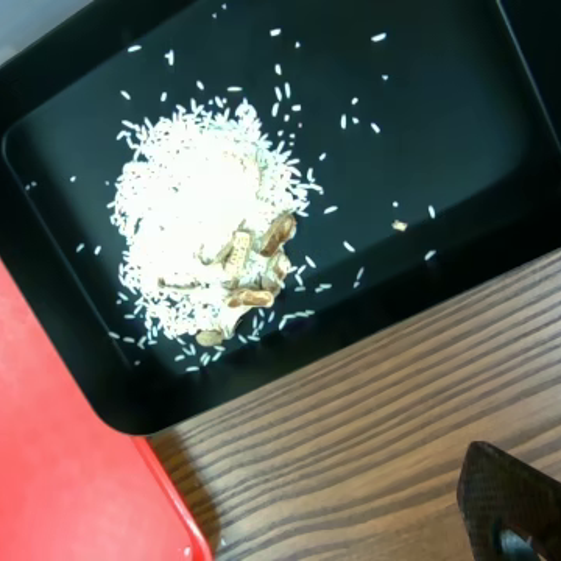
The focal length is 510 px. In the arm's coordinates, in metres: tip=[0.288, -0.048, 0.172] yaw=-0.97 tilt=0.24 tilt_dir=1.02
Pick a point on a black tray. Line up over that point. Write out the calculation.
Black tray: at (510, 145)
Spot straight below the gripper: (252, 277)
Offset right in the picture: about 0.122 m
Offset up in the picture: about 0.068 m
Picture right, in the arm's axes = (cos(yaw), sin(yaw)) = (cos(-0.97), sin(-0.97)) = (0.565, -0.825)
Picture up, in the arm's axes = (-sin(yaw), cos(yaw)) = (0.825, 0.565)
Move = offset right * picture right + offset up * picture up = 0.122 * (0.565, -0.825) + 0.068 * (0.825, 0.565) = (0.125, -0.062) m
Goal = tip + move = (0.288, -0.048) + (0.125, -0.062) = (0.413, -0.110) m
Length of the move = sqrt(0.125^2 + (-0.062)^2) = 0.140 m
Lined up before moving (within 0.02 m)? 0.140 >= 0.02, so no
